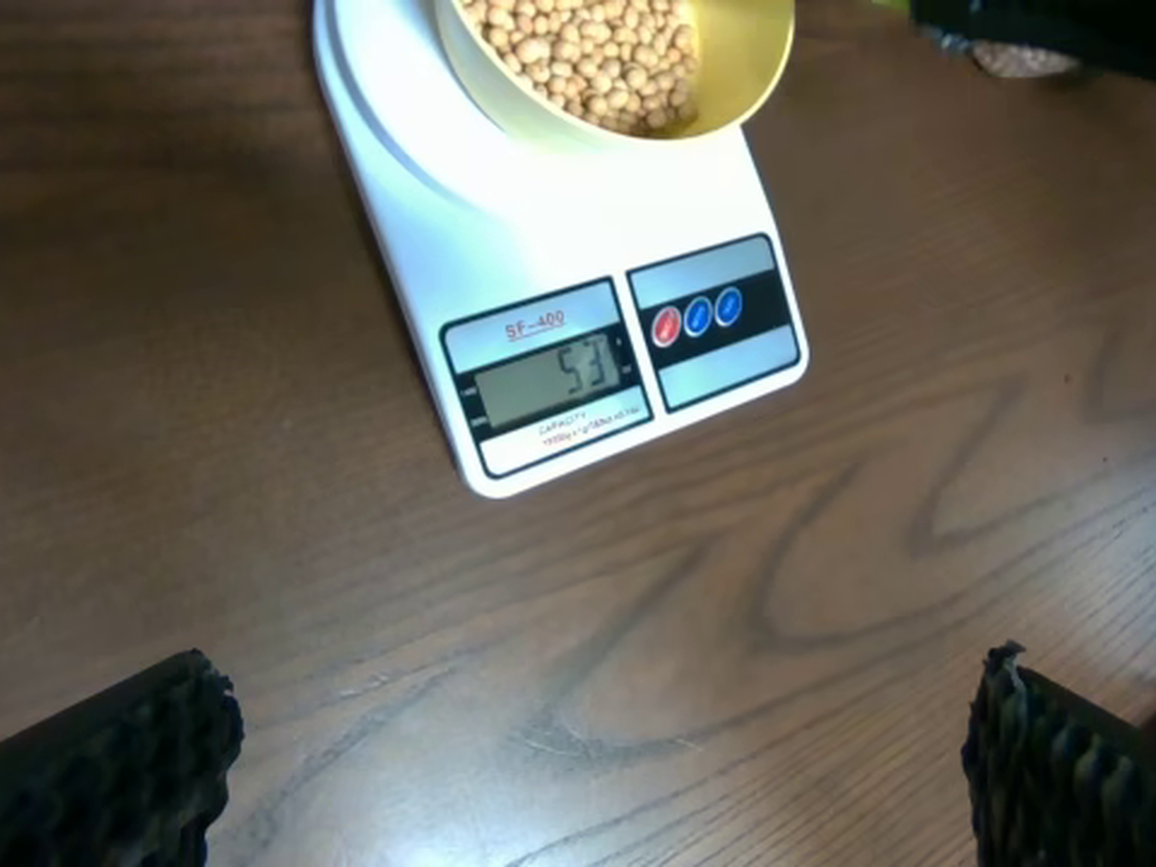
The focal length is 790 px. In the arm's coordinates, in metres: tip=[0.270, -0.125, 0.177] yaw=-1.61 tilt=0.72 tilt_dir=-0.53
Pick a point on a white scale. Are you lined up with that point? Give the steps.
White scale: at (410, 196)
Going straight down, the gripper lands at: (394, 613)
Error right in the picture ~ -0.006 m (measured in the arm's xy plane; from this camera angle, the point appears right of the landing spot)
Error up in the picture ~ 0.137 m
Picture right, in the arm's axes = (cos(yaw), sin(yaw)) = (cos(-1.61), sin(-1.61)) = (-0.039, -0.999)
Picture up, in the arm's axes = (-sin(yaw), cos(yaw)) = (0.999, -0.039)
Move = error right * picture right + error up * picture up = -0.006 * (-0.039, -0.999) + 0.137 * (0.999, -0.039) = (0.137, 0.001) m
Goal = tip + move = (0.270, -0.125) + (0.137, 0.001) = (0.407, -0.124) m
Length of the move = sqrt(0.137**2 + 0.001**2) = 0.137 m
Lined up (within 0.02 m)? 0.137 >= 0.02, so no
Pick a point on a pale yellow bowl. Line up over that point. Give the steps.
Pale yellow bowl: at (742, 49)
Going straight down, the gripper lands at: (394, 613)
Error right in the picture ~ 0.096 m
Error up in the picture ~ 0.191 m
Picture right, in the arm's axes = (cos(yaw), sin(yaw)) = (cos(-1.61), sin(-1.61)) = (-0.039, -0.999)
Picture up, in the arm's axes = (-sin(yaw), cos(yaw)) = (0.999, -0.039)
Move = error right * picture right + error up * picture up = 0.096 * (-0.039, -0.999) + 0.191 * (0.999, -0.039) = (0.187, -0.103) m
Goal = tip + move = (0.270, -0.125) + (0.187, -0.103) = (0.457, -0.228) m
Length of the move = sqrt(0.187**2 + (-0.103)**2) = 0.213 m
Lined up already (within 0.02 m)? 0.213 >= 0.02, so no
